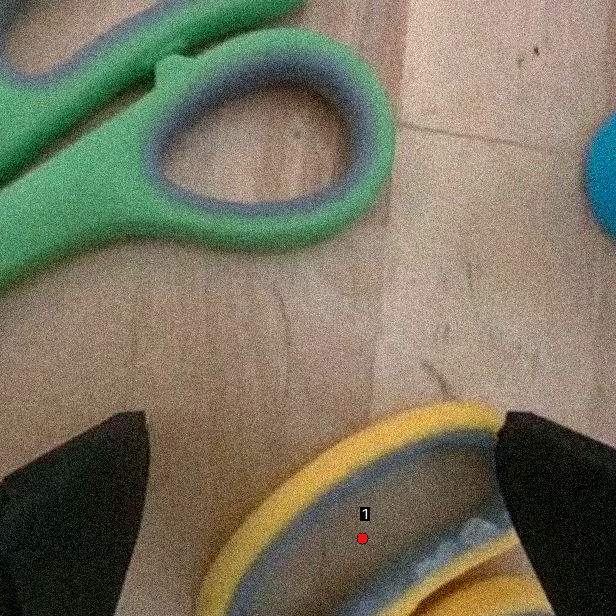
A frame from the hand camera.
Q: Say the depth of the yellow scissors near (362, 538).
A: Approximately 0.116 metres.
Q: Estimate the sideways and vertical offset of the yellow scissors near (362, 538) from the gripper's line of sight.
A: 0.009 metres right / 0.022 metres down.
